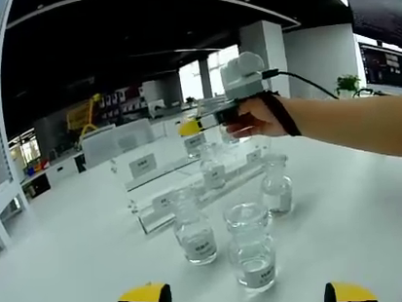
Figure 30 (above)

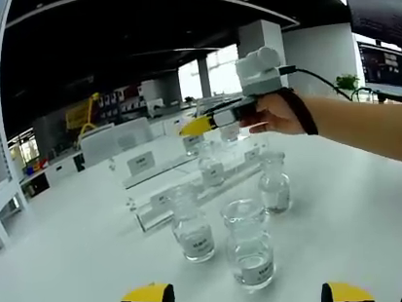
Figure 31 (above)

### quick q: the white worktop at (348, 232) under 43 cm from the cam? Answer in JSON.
{"estimate": true}

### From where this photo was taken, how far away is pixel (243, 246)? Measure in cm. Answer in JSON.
{"estimate_cm": 16.3}

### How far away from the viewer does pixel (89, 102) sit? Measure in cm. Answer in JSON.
{"estimate_cm": 228.1}

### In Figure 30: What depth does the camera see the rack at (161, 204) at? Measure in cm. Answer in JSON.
{"estimate_cm": 33.4}

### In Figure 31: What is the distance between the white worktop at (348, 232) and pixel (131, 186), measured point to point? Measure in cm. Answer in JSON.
{"estimate_cm": 35.4}

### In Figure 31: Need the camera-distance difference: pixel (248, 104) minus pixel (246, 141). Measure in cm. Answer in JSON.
{"estimate_cm": -17.6}

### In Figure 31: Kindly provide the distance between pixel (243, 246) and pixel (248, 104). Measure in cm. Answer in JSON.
{"estimate_cm": 22.0}

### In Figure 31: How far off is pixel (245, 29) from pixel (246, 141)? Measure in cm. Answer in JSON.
{"estimate_cm": 455.9}

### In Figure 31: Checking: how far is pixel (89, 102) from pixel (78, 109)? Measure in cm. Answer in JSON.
{"estimate_cm": 19.2}

